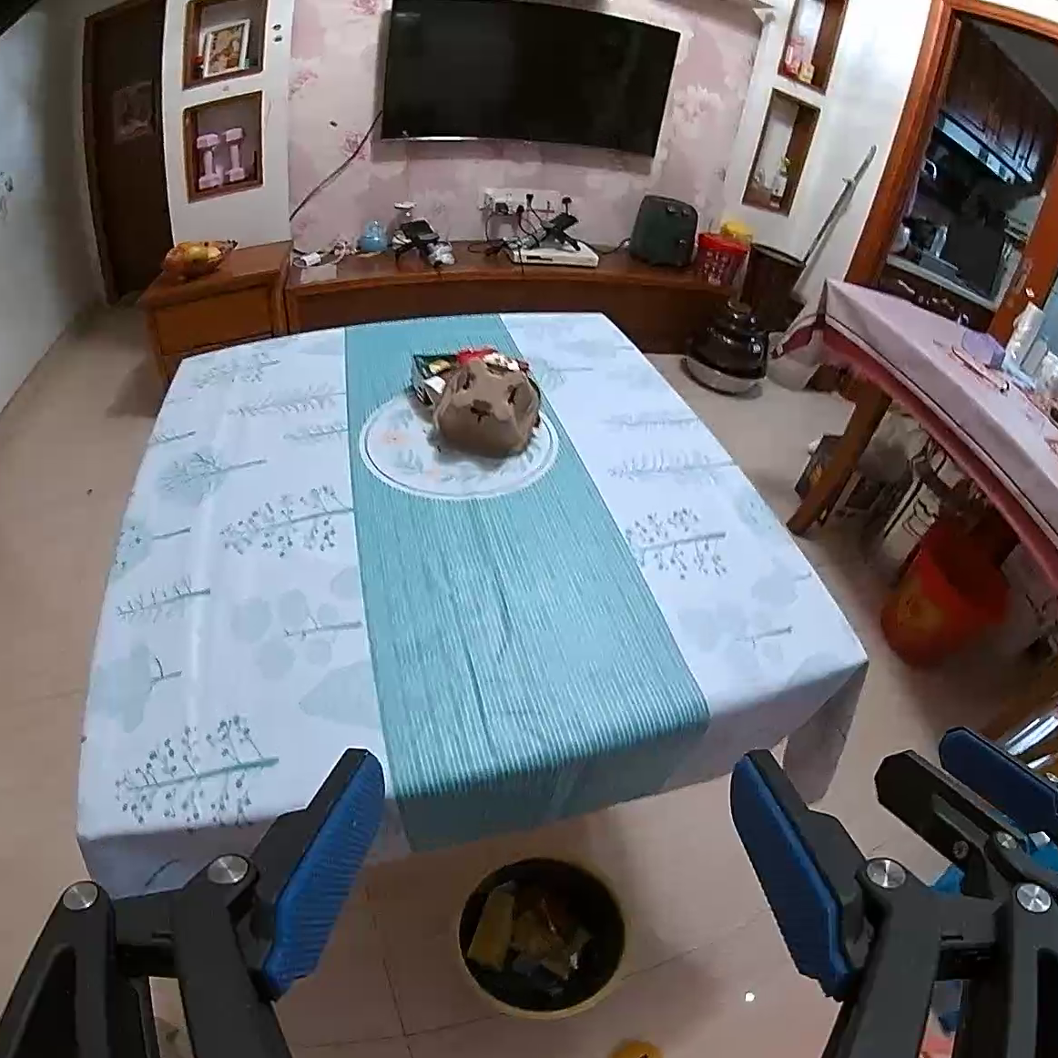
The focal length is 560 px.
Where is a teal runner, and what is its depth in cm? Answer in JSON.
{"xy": [534, 686], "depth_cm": 38.6}
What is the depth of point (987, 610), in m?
1.12
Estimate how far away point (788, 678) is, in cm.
41.7
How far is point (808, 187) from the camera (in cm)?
178.5
